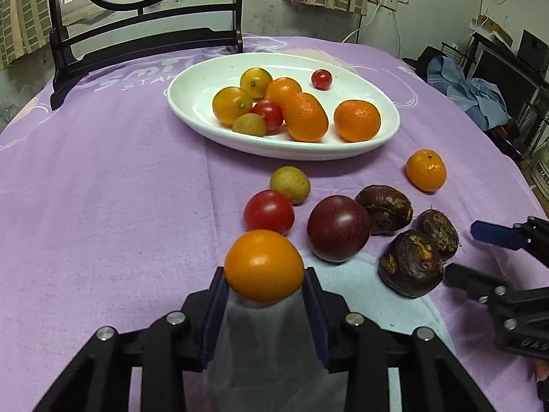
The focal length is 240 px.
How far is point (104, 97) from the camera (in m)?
0.261
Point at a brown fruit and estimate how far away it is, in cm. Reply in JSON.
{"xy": [412, 266], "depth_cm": 12.1}
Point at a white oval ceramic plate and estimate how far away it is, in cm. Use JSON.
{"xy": [193, 90], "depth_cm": 24.9}
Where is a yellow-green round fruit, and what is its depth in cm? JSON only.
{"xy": [289, 180], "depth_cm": 15.8}
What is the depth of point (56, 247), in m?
0.128
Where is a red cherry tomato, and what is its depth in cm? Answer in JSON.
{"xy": [269, 209], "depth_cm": 13.8}
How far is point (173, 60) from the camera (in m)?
0.346
